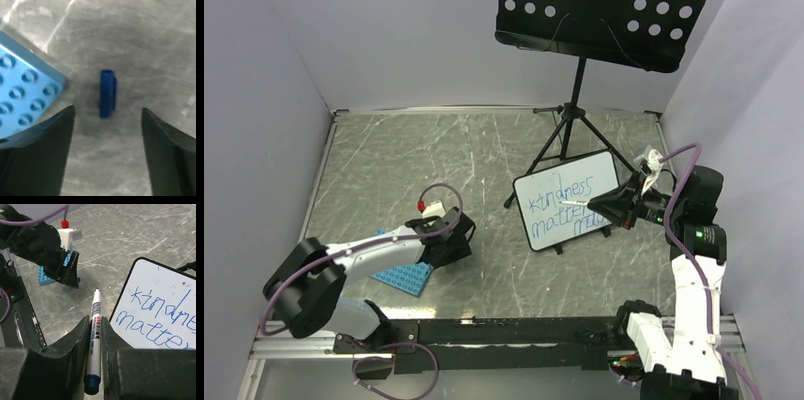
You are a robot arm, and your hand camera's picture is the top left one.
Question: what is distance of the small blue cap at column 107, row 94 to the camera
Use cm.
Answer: Close to 14.4 centimetres.

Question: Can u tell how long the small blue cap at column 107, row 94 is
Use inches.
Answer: Around 1.7 inches long.

